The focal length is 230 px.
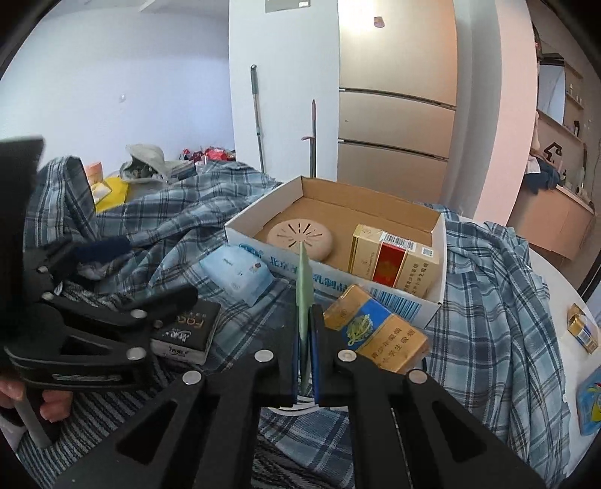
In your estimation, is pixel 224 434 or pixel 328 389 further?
pixel 328 389

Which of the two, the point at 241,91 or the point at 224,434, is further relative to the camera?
the point at 241,91

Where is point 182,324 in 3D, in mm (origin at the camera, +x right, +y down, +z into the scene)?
(-93, 58, 160)

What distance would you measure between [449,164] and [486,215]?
49.7 centimetres

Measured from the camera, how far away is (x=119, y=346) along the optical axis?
7.4 centimetres

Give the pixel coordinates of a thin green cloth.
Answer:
[303,278]

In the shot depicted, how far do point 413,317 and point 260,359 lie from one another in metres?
0.165

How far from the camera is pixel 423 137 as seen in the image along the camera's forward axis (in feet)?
2.644

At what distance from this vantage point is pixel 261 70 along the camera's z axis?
1257mm

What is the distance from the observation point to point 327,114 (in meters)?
1.339

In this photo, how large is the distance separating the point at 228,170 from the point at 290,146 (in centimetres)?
128.5

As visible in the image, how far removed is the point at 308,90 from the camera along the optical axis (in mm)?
1271

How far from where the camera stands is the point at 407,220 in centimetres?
32.0

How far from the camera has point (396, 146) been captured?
34.81 inches

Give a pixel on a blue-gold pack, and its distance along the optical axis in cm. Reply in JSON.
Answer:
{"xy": [376, 331], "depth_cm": 14.5}

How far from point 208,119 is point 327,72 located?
224.2 cm

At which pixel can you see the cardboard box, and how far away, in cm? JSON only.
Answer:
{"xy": [338, 282], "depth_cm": 20.9}

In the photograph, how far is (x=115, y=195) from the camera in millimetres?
338

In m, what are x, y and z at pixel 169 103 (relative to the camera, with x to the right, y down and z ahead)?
(-1.580, -1.802, 2.058)

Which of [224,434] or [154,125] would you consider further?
[154,125]
